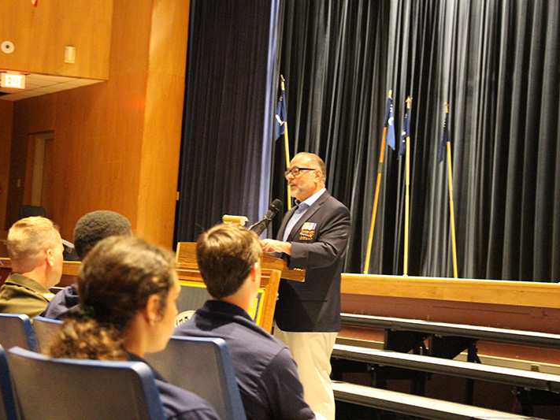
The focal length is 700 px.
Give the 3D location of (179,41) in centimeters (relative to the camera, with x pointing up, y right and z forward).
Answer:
(208, -123, 857)

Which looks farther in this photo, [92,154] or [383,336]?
[92,154]

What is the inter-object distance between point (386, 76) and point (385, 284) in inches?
110

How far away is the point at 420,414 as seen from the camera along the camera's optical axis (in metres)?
3.54

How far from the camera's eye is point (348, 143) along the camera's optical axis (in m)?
7.29

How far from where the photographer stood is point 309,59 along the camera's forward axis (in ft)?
25.2

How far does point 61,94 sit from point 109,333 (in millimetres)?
9047

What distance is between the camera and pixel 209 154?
8.31m

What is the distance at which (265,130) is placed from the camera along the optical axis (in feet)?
25.7

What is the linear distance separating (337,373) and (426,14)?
3.93m

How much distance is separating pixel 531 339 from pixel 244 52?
5241mm

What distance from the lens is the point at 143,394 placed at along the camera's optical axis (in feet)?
3.21

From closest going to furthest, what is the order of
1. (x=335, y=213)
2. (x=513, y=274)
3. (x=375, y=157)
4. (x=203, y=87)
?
(x=335, y=213) < (x=513, y=274) < (x=375, y=157) < (x=203, y=87)

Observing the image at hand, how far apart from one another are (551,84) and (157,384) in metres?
5.54

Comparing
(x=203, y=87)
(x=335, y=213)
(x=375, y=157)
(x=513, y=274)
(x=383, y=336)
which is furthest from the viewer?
(x=203, y=87)

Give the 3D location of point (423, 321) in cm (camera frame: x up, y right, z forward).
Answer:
(-74, 95, 461)

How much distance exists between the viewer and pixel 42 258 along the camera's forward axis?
2.59m

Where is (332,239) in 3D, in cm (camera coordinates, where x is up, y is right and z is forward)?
(-15, 27, 358)

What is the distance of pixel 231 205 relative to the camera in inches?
315

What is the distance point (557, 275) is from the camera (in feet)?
18.5

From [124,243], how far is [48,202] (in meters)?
8.99

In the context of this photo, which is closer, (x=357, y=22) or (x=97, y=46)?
(x=357, y=22)

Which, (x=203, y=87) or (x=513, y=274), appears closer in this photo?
(x=513, y=274)
